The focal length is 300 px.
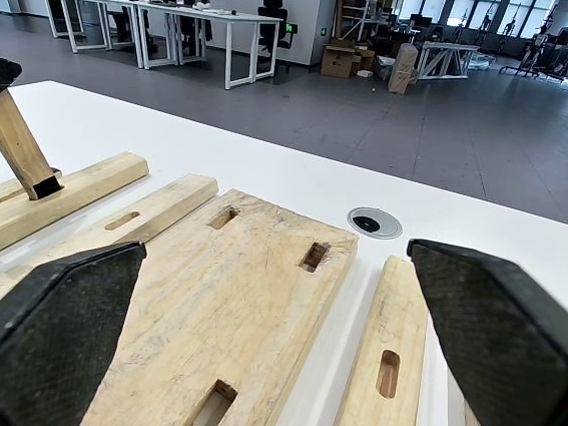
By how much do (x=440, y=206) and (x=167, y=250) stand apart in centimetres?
31.6

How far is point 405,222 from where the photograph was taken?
0.337 m

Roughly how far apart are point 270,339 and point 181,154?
12.29 inches

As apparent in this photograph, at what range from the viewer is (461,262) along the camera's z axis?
0.072 metres

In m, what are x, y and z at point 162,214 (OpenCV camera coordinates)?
(-0.107, 0.001, 0.267)

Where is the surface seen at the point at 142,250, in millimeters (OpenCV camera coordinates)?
(-44, 12, 94)

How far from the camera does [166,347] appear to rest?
0.158 metres

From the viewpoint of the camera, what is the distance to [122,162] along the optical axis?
33.0cm

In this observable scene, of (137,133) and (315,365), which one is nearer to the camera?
(315,365)

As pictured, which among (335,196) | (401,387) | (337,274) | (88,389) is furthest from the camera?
(335,196)

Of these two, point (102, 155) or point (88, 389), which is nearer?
point (88, 389)

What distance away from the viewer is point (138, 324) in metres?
0.167

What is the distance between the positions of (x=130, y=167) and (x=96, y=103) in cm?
30.2

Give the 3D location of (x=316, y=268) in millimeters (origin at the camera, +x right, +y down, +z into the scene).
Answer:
(25, 43, 235)

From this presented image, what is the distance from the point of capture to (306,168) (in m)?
0.420

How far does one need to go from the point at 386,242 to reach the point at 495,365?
251mm

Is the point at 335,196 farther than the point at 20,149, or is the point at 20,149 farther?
the point at 335,196

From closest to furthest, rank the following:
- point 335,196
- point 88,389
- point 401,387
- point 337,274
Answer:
point 88,389 < point 401,387 < point 337,274 < point 335,196

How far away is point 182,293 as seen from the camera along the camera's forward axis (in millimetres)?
190

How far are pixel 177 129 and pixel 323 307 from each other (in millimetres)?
397

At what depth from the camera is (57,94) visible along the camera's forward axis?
1.825ft

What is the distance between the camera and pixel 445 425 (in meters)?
0.166

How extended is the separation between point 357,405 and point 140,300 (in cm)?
13.5
